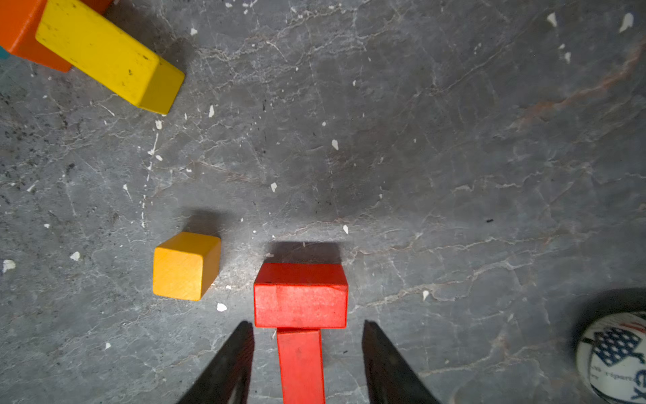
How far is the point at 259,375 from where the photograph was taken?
2.98 inches

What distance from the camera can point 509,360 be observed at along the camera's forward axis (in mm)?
186

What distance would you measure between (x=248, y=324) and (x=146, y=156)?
0.134 meters

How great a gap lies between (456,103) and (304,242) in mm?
136

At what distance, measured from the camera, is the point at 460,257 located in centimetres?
17.0

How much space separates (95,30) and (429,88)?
19.1 centimetres

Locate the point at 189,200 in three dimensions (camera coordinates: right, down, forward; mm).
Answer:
(-88, -1, 161)

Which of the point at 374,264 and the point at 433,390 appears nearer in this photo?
the point at 374,264

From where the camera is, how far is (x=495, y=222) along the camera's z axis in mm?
165

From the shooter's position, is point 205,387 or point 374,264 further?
point 374,264

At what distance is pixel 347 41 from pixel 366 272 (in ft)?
0.488

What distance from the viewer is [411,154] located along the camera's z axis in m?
0.156

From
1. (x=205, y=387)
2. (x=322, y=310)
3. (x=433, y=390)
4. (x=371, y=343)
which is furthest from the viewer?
(x=433, y=390)

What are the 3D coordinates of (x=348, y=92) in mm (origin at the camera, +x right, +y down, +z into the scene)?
(23, -67, 149)

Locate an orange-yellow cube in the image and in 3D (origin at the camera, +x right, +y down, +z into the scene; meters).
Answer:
(185, 265), at (-0.077, 0.036, 0.137)

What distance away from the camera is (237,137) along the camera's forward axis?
0.153 m

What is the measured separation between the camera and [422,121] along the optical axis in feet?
0.500

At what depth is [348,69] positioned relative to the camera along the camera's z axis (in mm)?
147
